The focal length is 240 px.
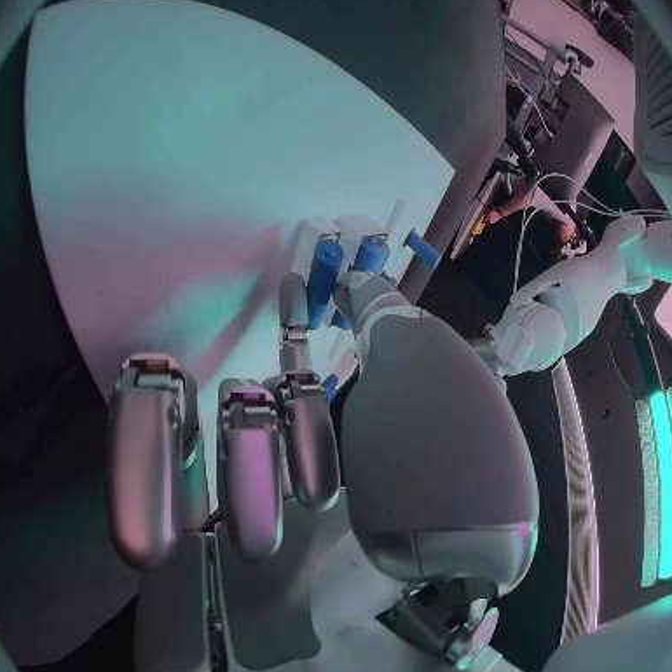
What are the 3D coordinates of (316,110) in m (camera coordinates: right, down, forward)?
(-0.008, -0.077, 0.084)

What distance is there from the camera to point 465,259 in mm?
2170

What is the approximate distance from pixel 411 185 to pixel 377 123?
94mm

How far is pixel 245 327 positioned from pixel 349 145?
0.322 feet

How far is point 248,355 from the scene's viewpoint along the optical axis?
14.6 centimetres

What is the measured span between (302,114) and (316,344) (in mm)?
180

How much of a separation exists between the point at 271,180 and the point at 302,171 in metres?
0.018

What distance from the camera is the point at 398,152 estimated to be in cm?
15.0

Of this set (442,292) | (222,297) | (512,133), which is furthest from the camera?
(442,292)

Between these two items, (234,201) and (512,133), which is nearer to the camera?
(234,201)

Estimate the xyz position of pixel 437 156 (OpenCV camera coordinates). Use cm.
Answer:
(10.3, -14.9, 20.6)

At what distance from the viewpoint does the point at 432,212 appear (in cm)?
29.8

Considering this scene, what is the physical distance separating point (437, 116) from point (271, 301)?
18.4 cm

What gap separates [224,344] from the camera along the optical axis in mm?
121

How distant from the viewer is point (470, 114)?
0.211 m

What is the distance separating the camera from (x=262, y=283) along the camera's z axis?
0.120 m

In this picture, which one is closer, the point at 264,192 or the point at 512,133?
the point at 264,192

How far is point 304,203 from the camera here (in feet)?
0.365

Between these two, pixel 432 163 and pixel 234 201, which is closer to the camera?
pixel 234 201

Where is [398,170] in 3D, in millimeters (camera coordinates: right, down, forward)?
(48, -103, 164)

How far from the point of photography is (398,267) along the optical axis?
12.31 inches

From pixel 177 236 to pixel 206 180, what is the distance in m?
0.018

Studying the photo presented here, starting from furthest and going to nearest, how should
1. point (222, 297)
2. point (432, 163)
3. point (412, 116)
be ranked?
point (432, 163) → point (412, 116) → point (222, 297)
